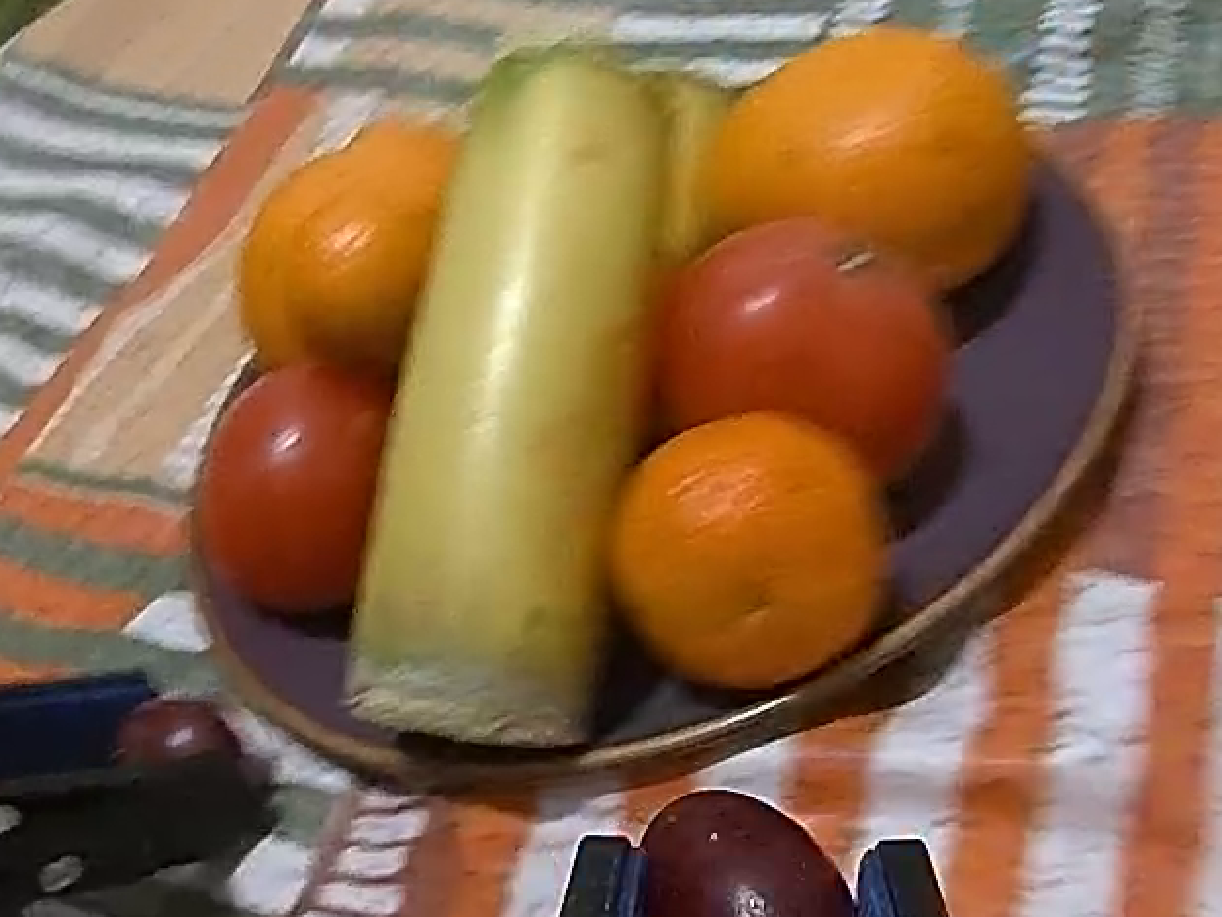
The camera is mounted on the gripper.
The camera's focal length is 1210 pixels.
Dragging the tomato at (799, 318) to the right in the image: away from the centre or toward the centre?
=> away from the centre
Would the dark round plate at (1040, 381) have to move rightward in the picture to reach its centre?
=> no
